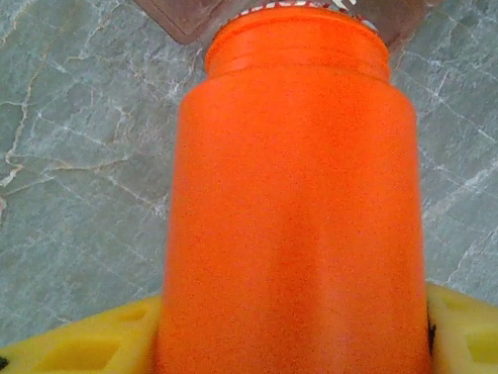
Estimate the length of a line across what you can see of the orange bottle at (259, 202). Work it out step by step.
Actual size ~ 4.7 cm
Edges: (172, 202), (419, 202)
Size in pixels = 419 - 172 = 247 px
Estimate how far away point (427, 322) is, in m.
0.073
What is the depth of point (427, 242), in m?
0.143
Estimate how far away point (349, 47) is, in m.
0.077
